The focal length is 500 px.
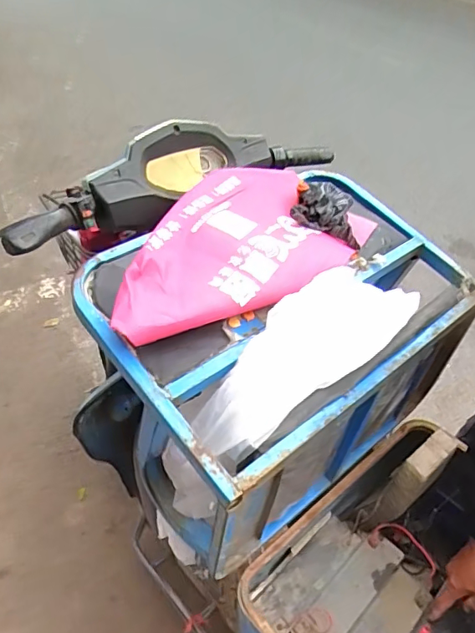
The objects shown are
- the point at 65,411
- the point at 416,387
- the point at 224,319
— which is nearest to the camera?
the point at 224,319

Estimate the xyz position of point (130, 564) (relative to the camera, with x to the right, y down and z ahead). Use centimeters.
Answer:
(-27.8, 64.8, 129.8)

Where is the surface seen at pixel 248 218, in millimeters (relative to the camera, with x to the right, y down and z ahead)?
(18, -155, 788)

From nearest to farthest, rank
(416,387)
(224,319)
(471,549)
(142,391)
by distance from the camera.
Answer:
(142,391), (224,319), (471,549), (416,387)

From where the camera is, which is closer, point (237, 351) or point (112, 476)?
point (237, 351)

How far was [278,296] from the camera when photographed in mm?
690

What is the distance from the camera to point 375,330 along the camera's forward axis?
26.31 inches

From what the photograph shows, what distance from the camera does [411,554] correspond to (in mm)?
1092

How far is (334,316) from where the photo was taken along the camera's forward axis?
0.659m

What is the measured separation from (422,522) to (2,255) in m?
1.864

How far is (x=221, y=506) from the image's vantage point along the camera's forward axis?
58.6cm

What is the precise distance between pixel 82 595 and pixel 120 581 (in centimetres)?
9.5

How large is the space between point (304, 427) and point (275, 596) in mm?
477

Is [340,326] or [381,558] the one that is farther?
[381,558]

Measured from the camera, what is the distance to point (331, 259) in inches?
29.15

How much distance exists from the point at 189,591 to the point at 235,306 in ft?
2.565

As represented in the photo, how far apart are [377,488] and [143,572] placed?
2.082 ft

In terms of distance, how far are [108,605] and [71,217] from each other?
3.256 ft

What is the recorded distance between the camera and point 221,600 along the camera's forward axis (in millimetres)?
1070

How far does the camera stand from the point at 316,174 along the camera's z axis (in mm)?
983

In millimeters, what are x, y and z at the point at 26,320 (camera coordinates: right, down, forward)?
(-830, 15, 1958)

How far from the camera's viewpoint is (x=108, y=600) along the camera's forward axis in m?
1.237

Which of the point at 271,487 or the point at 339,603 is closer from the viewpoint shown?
the point at 271,487
